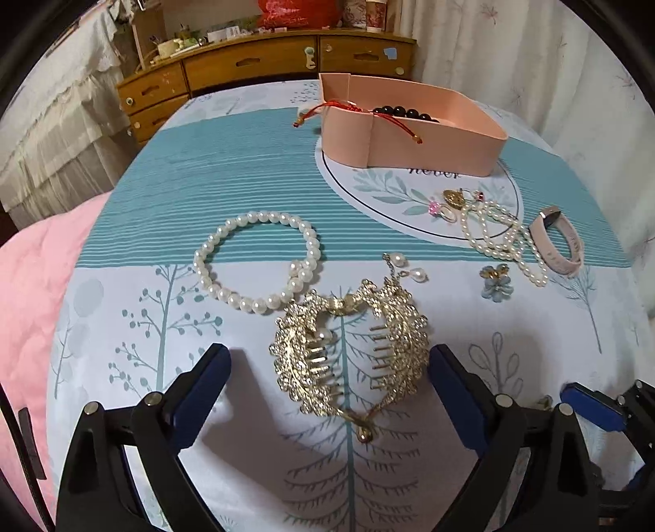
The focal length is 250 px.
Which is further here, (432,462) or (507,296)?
(507,296)

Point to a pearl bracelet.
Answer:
(258,262)

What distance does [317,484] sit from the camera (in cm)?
8.5

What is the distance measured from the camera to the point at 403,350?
11.2cm

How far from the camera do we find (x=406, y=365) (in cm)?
11.0

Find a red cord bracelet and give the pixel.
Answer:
(395, 121)

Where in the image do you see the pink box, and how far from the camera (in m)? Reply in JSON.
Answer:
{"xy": [437, 149], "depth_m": 0.170}

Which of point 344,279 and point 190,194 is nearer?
point 344,279

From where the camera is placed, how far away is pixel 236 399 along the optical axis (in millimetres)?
105

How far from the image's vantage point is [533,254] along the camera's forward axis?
148mm

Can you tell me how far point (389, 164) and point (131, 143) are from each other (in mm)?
1247

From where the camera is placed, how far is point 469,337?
0.119m

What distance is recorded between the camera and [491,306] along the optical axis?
127 millimetres

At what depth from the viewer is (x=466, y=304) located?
129mm

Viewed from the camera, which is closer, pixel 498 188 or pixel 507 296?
pixel 507 296

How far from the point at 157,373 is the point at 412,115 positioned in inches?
12.76

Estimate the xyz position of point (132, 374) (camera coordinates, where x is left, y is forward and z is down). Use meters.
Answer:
(0.113, 0.106, 0.056)

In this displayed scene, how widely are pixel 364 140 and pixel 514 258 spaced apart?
5.48 inches

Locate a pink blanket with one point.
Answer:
(37,286)

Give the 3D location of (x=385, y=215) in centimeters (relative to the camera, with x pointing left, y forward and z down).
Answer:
(-3.9, 16.2, -4.2)

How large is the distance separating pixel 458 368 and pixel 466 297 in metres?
0.058
